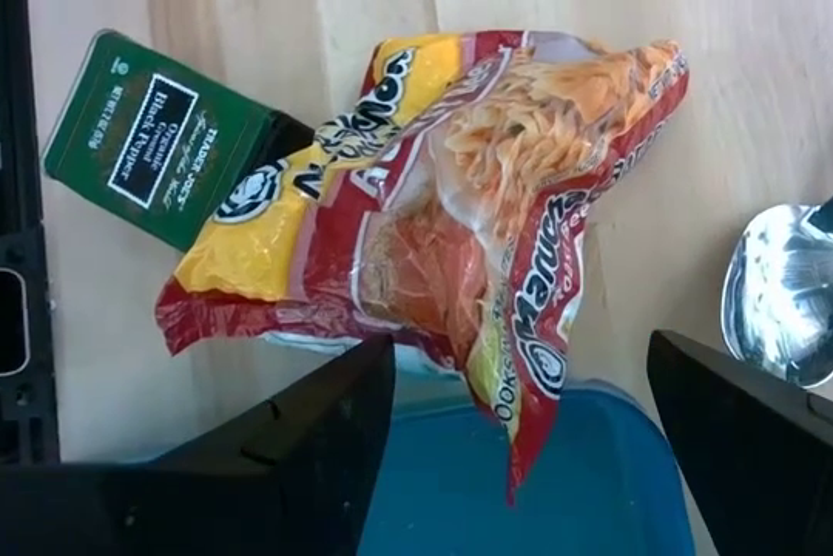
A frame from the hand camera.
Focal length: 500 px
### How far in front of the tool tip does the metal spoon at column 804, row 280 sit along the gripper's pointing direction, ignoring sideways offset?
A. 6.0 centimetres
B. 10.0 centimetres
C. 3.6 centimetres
C.

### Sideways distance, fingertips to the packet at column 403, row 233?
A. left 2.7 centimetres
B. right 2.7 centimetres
A.

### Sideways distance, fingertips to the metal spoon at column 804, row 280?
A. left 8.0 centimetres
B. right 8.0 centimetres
B.

